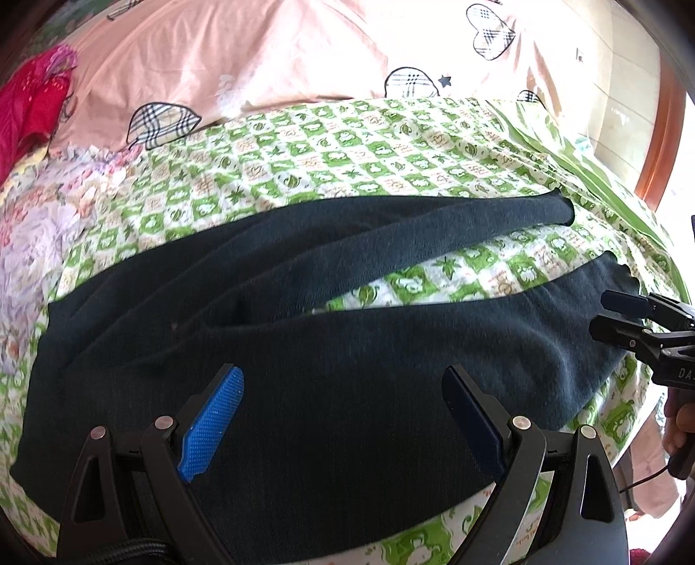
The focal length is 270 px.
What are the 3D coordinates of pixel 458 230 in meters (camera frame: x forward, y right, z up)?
(0.232, 0.111, 0.059)

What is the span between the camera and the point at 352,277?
0.209 metres

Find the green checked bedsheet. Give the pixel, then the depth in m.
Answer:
[347,147], 0.382 m

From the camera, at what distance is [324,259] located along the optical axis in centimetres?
20.4

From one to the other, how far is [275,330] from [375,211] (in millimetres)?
162

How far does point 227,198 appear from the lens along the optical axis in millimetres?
298

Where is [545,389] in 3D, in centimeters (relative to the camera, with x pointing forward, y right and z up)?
(14.7, 15.1, -7.1)

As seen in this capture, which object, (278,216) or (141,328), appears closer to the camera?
(141,328)

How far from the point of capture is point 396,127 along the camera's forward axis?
418 millimetres

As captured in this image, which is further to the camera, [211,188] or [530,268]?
[211,188]

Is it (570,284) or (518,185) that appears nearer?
(570,284)

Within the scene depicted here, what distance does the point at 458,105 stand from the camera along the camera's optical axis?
47.5 centimetres

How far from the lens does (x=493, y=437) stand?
0.210ft

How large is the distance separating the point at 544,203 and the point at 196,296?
39.3cm

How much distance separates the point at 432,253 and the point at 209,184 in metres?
0.296

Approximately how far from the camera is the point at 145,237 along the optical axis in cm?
25.9

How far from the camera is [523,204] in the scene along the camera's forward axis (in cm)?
25.1

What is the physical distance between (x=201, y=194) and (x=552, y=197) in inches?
18.63
